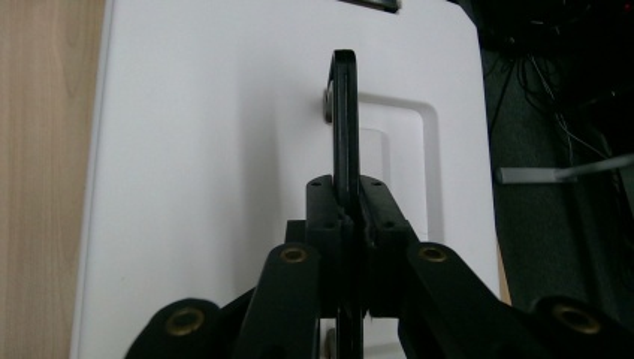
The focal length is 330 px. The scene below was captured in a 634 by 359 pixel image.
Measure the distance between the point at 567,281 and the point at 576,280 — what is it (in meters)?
0.061

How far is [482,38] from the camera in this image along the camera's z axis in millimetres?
1388

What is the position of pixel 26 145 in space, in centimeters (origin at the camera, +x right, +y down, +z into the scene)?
(-24.0, -2.8, 26.6)

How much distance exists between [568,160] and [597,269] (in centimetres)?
50.4

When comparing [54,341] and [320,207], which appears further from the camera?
[54,341]

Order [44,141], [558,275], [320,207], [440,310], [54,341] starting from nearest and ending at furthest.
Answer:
1. [440,310]
2. [320,207]
3. [54,341]
4. [44,141]
5. [558,275]

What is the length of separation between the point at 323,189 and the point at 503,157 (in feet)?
4.816

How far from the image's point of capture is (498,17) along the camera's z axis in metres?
1.319

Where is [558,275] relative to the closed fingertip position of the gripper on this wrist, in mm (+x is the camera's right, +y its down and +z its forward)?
(1006, 400, 1239)

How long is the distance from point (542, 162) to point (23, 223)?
1.706 m

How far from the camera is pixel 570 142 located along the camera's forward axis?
1.523 metres

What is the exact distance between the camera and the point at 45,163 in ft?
0.883

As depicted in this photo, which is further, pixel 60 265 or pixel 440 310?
pixel 60 265

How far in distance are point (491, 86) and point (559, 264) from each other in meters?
0.811

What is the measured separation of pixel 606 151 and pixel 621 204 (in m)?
0.262

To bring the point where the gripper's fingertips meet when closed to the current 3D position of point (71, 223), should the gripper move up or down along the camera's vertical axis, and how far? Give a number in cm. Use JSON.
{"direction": "down", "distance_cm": 3.0}

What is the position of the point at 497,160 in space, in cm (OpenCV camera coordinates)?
(74.2, -7.5, 132.9)

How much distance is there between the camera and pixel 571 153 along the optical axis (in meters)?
1.513

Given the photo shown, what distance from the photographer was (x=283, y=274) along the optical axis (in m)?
0.064

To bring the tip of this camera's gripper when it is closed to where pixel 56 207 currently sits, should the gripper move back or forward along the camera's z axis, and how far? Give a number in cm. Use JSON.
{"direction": "forward", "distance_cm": 15.4}

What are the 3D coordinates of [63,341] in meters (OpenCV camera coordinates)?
(-0.199, 0.128, 0.254)

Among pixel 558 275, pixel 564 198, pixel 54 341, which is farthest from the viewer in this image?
pixel 564 198

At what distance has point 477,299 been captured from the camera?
0.189 feet

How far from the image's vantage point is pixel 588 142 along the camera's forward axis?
5.053ft

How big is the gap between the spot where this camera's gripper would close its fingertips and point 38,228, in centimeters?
27.8

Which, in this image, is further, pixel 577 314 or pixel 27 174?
pixel 27 174

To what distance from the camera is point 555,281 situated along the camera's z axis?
1.337 metres
